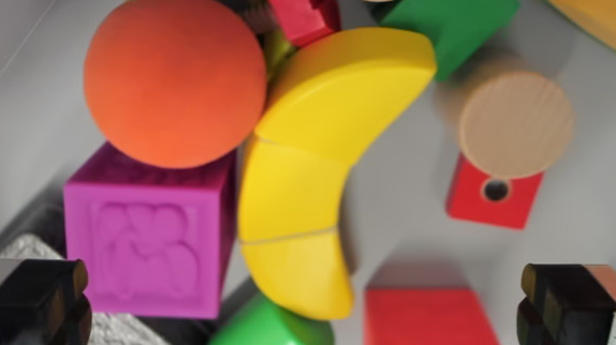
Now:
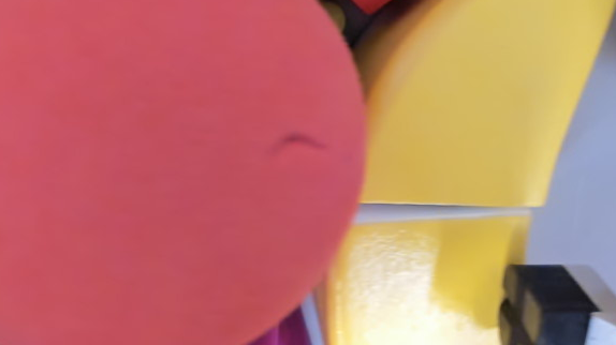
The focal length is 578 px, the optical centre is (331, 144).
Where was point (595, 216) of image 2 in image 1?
[400, 173]
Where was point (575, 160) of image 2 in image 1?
[397, 141]
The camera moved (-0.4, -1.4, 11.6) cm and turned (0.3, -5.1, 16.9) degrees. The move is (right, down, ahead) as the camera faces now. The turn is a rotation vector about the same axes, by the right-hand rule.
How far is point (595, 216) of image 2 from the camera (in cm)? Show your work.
Same point in image 1: (400, 173)
Lens distortion: small
Corrected for the turn = (400, 173) rotated by (-0.3, 5.1, -16.9) degrees = (458, 147)
Parallax in x = 458 - 595 = -137 px
Pixels from centre = 458 - 331 = 127 px
Depth = (focal length * move right - pixels from centre * move ahead) / parallax = (578 * (-0.4) - 127 * 11.6) / (-137) = (-231.2 - 1473.2) / (-137) = -1704.4 / (-137) = 12.4 cm
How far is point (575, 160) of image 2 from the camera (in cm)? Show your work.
Same point in image 1: (397, 141)
Lens distortion: small
Corrected for the turn = (397, 141) rotated by (-0.3, 5.1, -16.9) degrees = (446, 117)
Parallax in x = 446 - 575 = -129 px
Pixels from centre = 446 - 331 = 115 px
Depth = (focal length * move right - pixels from centre * move ahead) / parallax = (578 * (-0.4) - 115 * 11.6) / (-129) = (-231.2 - 1334) / (-129) = -1565.2 / (-129) = 12.1 cm
